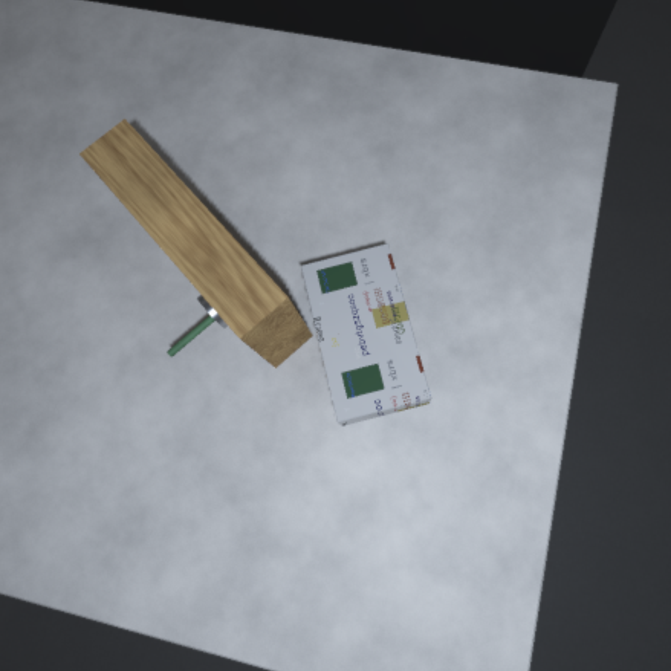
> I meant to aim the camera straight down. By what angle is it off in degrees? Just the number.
16
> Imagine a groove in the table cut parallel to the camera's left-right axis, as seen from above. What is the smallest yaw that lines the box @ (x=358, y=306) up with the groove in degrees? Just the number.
77
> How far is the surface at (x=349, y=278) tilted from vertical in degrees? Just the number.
90
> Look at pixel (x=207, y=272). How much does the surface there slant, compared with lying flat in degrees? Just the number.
0
